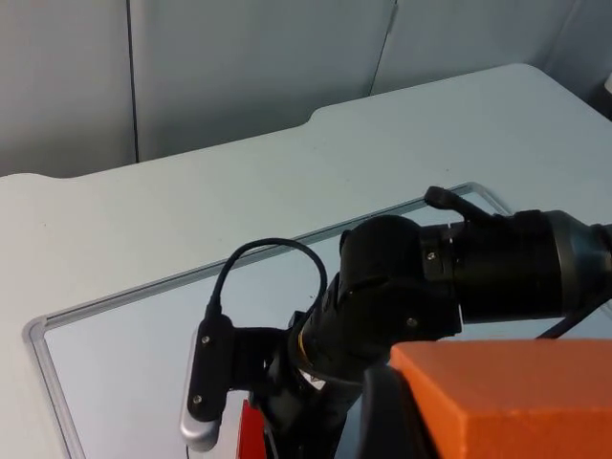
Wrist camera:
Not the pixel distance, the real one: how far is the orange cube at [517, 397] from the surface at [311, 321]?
28.3 cm.
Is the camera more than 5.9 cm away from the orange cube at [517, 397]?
Yes.
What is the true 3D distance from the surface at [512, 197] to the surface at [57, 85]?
60.1 cm.
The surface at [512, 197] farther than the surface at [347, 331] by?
48.1 cm.
